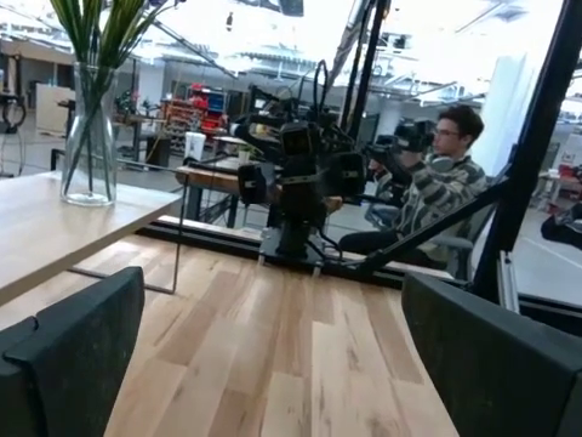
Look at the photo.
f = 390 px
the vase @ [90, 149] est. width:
4.5 centimeters
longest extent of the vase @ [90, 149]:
14.2 centimeters
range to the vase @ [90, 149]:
41.4 centimeters
